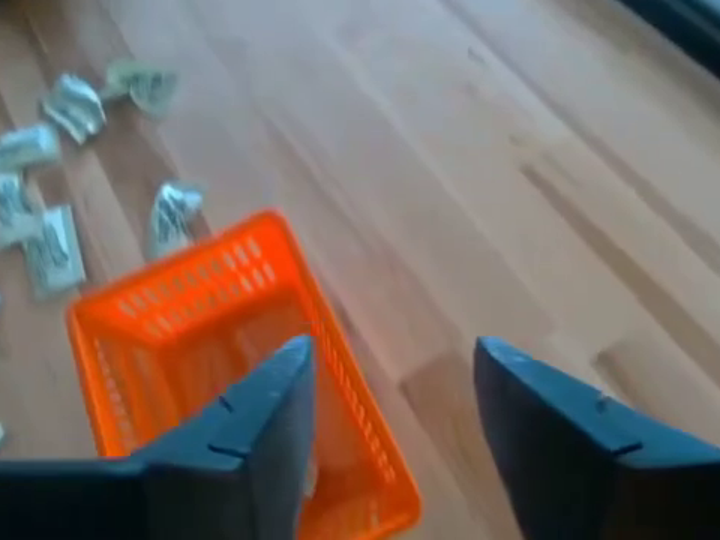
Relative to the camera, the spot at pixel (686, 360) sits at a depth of 0.248m.
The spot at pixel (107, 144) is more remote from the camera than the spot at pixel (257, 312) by 0.061m.
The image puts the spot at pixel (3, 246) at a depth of 0.313m.
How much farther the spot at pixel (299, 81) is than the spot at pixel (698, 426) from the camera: 0.108m.
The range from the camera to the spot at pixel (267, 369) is 0.087m.
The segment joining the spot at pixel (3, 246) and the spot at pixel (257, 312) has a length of 0.182m.
